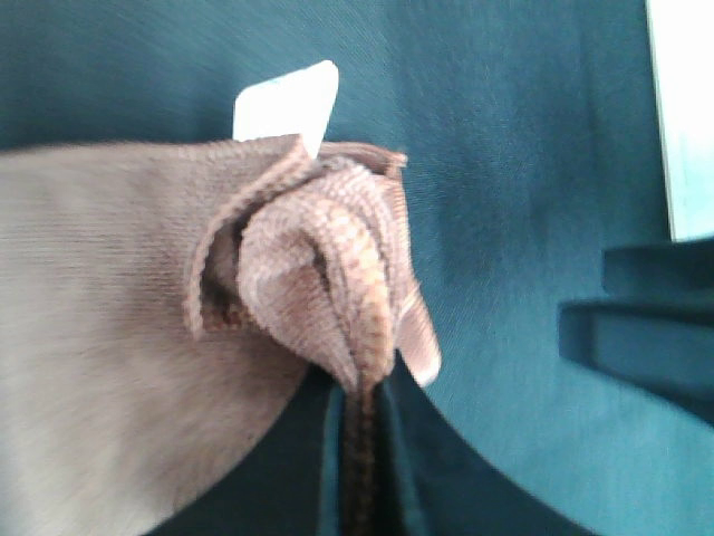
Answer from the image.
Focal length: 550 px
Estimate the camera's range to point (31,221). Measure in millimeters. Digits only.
170
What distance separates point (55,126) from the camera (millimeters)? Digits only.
181
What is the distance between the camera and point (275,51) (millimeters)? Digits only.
228
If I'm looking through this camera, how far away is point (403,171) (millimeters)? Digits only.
265
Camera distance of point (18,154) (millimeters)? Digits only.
174
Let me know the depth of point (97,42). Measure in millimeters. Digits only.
190
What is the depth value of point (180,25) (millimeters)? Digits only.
207
